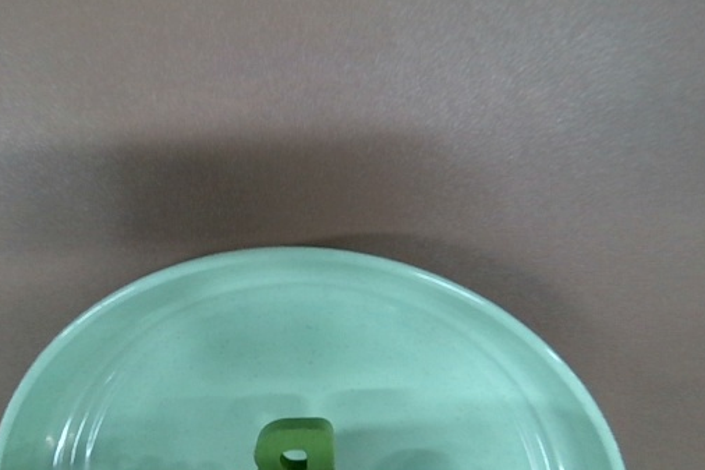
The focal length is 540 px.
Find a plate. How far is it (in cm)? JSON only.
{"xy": [155, 391], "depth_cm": 17.6}
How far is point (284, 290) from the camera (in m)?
0.161
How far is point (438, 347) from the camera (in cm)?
16.4
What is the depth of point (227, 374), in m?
0.173
